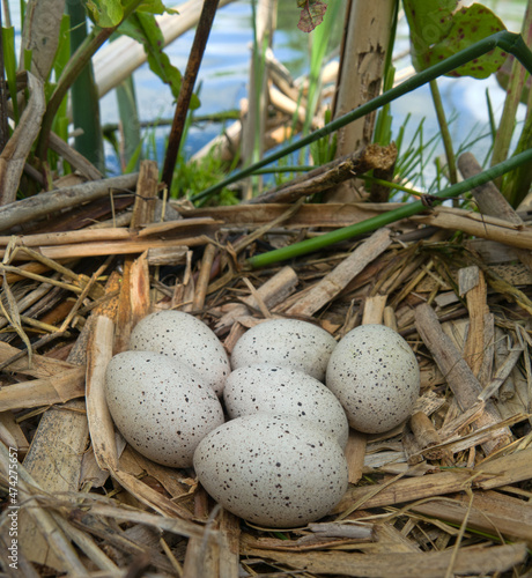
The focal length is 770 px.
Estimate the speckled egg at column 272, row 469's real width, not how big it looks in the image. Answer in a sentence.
The width across the speckled egg at column 272, row 469 works out to 4.0 centimetres.

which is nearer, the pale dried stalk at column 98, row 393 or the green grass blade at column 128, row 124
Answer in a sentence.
Looking at the pale dried stalk at column 98, row 393 and the green grass blade at column 128, row 124, the camera sits closer to the pale dried stalk.

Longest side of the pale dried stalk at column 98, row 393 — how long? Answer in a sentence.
Tip to tip, the pale dried stalk at column 98, row 393 measures about 6.1 centimetres.

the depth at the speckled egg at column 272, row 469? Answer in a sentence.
The speckled egg at column 272, row 469 is at a depth of 27.7 centimetres.

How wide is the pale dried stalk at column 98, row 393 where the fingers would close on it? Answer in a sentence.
The span of the pale dried stalk at column 98, row 393 from edge to edge is 0.7 centimetres.

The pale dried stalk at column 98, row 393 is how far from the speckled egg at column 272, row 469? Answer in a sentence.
The speckled egg at column 272, row 469 and the pale dried stalk at column 98, row 393 sit about 8.0 centimetres from each other.

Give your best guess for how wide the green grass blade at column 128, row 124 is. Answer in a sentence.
Measured across, the green grass blade at column 128, row 124 comes to 1.3 centimetres.

